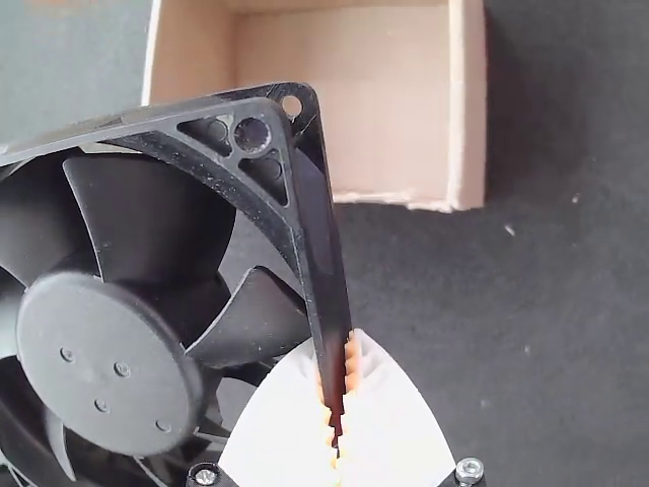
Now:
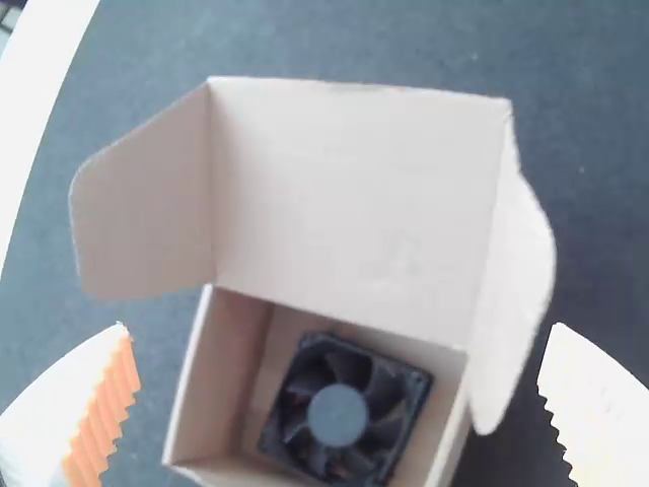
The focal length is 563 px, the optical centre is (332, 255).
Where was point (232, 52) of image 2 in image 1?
out of view
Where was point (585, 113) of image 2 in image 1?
out of view
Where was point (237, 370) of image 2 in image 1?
[219, 73]
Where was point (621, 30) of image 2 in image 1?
out of view
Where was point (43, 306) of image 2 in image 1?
[19, 129]
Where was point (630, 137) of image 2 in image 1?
out of view
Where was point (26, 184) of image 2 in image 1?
out of view
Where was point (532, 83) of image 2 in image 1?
out of view
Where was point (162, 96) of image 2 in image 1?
out of view
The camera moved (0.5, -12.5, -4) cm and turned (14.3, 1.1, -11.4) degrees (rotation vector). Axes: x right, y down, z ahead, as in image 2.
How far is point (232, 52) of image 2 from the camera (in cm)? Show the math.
Same point in image 1: out of view, so can't triangulate
Depth by eye: about 50.1 cm
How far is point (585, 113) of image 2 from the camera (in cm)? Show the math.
Same point in image 1: out of view, so can't triangulate
Depth by eye: about 37.2 cm
